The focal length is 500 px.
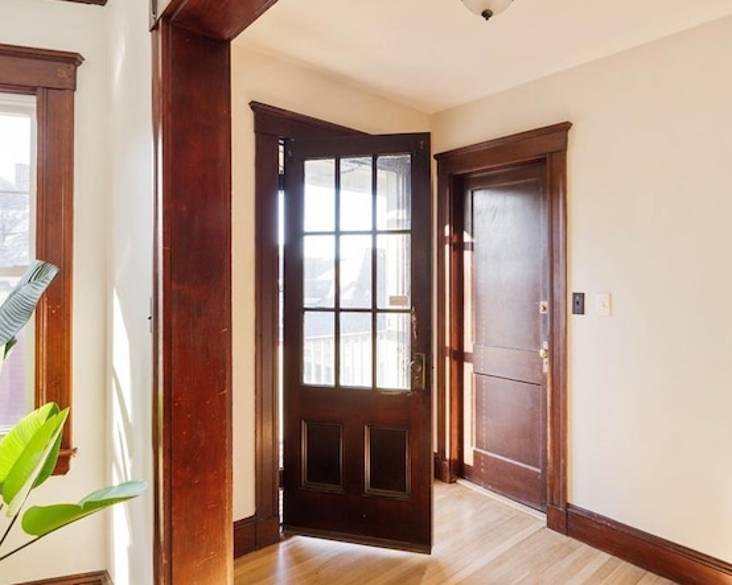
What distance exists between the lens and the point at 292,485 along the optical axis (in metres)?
2.72

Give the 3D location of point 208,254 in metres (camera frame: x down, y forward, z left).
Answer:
(-0.12, 1.49, 0.47)

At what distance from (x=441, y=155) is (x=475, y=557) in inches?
95.4

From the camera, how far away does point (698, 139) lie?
2206mm

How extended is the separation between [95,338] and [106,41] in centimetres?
122

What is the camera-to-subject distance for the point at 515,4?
81.4 inches

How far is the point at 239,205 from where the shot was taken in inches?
99.3

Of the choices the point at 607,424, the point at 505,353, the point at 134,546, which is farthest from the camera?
the point at 505,353

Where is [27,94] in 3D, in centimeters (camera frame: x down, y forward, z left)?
(-79, 200, 135)

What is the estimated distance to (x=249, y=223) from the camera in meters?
2.55

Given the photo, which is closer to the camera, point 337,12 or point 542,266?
point 337,12

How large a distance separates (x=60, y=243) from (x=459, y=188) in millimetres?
2372

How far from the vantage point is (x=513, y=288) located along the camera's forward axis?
3.09 metres

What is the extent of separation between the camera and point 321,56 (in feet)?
8.51

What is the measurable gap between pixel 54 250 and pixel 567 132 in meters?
2.55

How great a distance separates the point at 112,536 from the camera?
199cm

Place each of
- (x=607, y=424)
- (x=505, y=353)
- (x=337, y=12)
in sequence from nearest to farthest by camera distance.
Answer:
(x=337, y=12), (x=607, y=424), (x=505, y=353)

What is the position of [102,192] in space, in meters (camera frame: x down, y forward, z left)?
(-0.41, 2.07, 1.08)

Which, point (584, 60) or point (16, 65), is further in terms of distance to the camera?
point (584, 60)

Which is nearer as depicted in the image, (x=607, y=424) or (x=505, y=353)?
(x=607, y=424)

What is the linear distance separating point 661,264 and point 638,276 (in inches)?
4.6

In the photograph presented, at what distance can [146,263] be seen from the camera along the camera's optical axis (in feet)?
5.21

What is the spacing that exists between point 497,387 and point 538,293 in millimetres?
679
